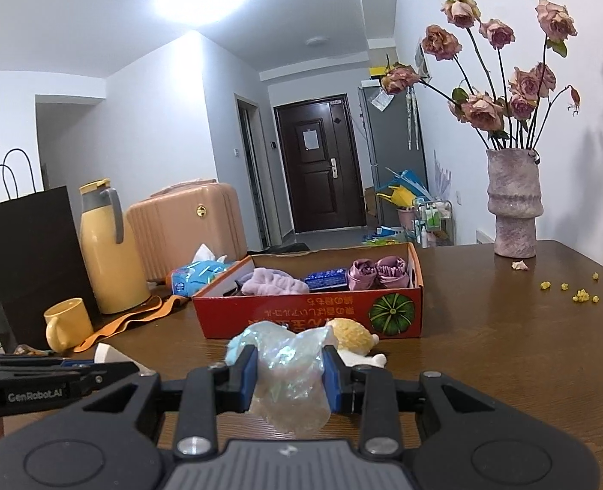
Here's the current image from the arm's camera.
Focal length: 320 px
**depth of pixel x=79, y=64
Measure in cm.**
Approximately 236.1cm.

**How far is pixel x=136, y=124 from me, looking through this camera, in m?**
Approximately 2.967m.

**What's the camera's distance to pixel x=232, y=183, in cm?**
Approximately 328.6cm.

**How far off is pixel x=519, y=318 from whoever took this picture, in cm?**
Approximately 36.5cm.

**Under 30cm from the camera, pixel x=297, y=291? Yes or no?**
No.

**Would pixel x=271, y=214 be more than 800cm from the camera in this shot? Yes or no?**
No.

